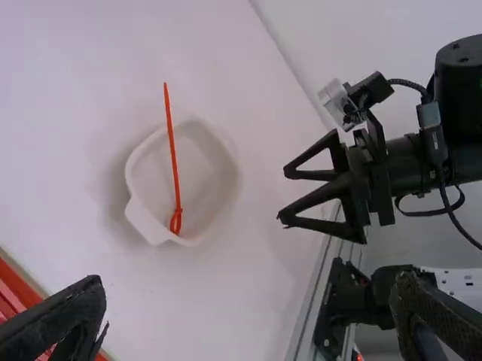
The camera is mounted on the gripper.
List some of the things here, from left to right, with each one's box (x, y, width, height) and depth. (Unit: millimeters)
1. white bowl: [125, 116, 114, 130], 478 mm
2. red stick: [163, 83, 19, 152], 399 mm

